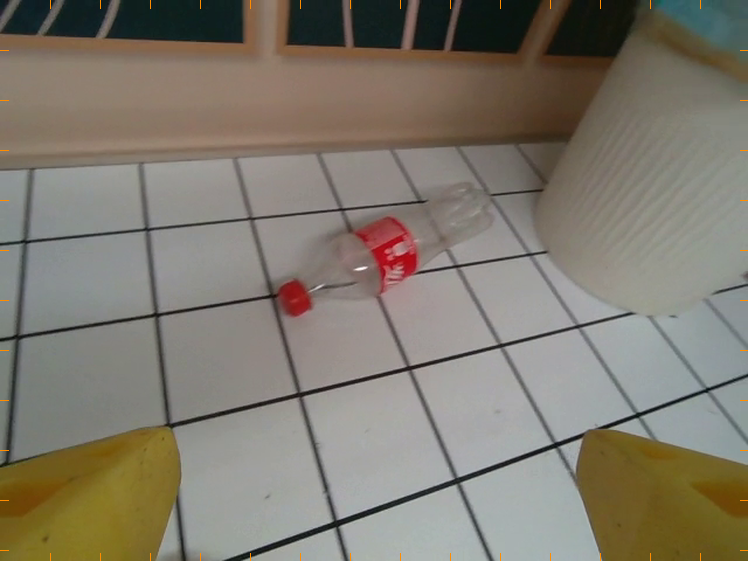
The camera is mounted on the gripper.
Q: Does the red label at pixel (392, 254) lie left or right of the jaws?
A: right
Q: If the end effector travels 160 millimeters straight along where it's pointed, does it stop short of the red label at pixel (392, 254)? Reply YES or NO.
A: YES.
